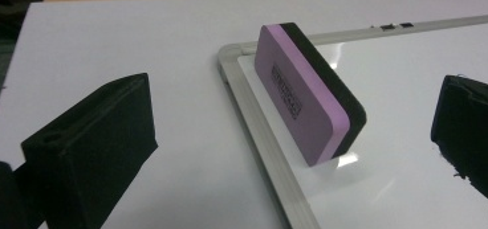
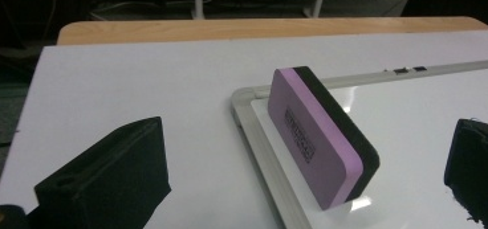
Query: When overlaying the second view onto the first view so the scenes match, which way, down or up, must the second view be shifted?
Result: up
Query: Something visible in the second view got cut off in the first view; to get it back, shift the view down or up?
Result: up
